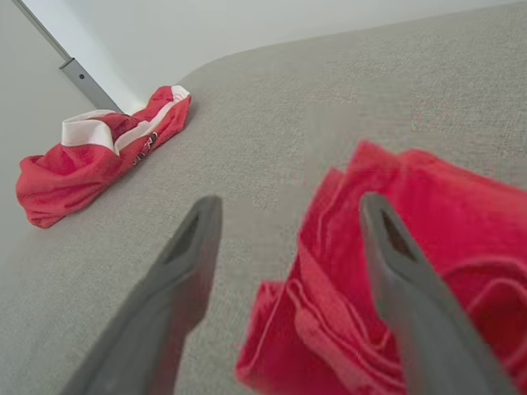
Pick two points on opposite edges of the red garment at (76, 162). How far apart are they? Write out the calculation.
True size ~ 20.1 cm
Edges: (22, 206), (171, 86)
Size in pixels = sqrt((171 - 22)**2 + (206 - 86)**2) = 191 px
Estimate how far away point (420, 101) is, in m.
0.25
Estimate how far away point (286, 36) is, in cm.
66.7
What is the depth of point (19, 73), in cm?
89.6
